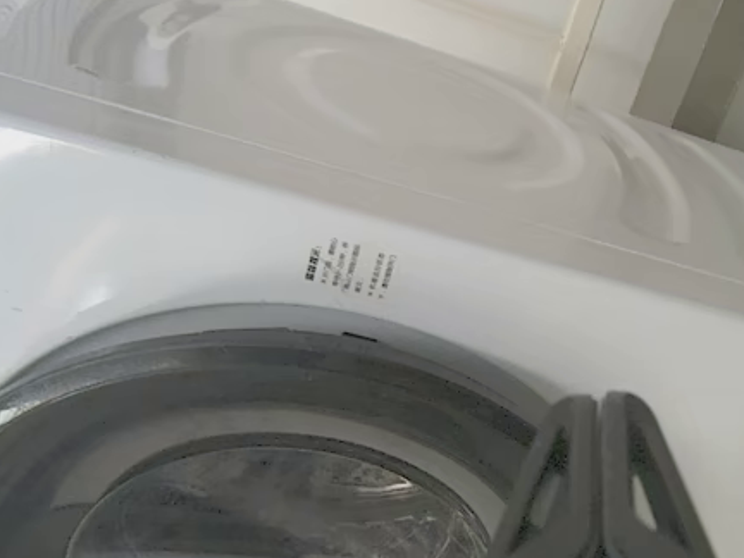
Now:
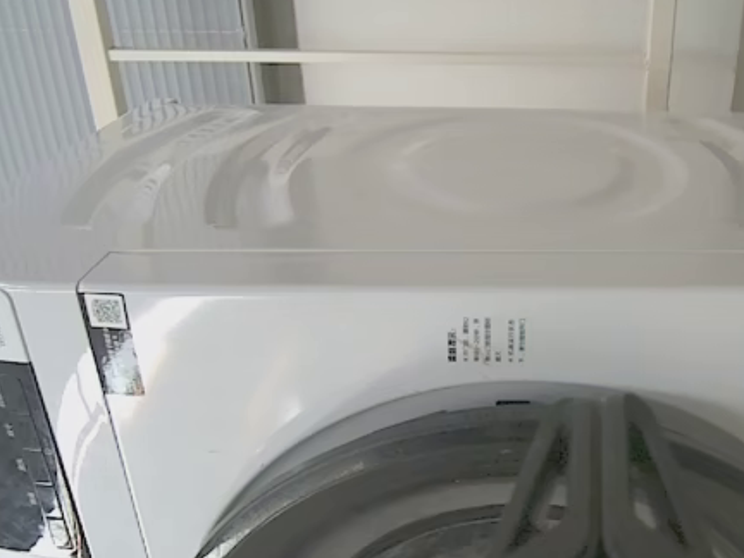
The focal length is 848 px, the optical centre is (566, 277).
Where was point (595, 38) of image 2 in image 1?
[516, 4]
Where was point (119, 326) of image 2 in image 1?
out of view
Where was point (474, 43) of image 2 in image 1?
out of view
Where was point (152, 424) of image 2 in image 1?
out of view
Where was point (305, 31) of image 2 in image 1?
out of view
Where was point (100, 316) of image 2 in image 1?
out of view
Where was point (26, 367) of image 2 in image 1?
out of view
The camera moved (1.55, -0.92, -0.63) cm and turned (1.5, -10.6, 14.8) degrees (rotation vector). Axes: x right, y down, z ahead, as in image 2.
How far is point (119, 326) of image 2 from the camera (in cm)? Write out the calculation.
Match in image 1: out of view, so can't triangulate
Depth ≈ 43.4 cm
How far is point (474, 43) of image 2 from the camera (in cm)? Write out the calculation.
Match in image 1: out of view, so can't triangulate
Depth ≈ 118.0 cm
